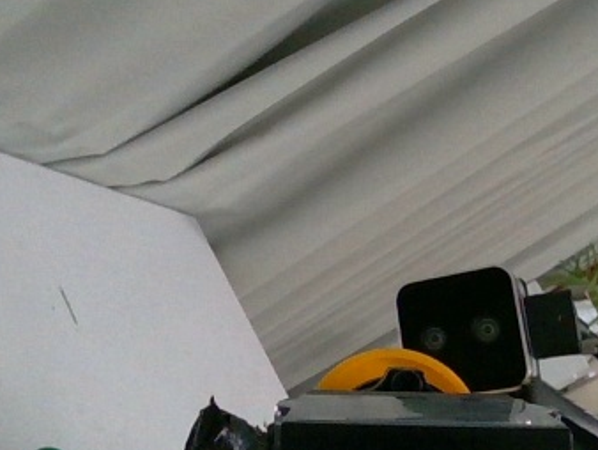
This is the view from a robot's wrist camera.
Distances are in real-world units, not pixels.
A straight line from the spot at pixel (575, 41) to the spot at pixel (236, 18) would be 0.480 metres long.
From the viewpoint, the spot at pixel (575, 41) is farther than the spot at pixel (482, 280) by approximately 0.656 metres.
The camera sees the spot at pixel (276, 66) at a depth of 0.709 metres.
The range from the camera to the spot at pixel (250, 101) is 0.738 metres.
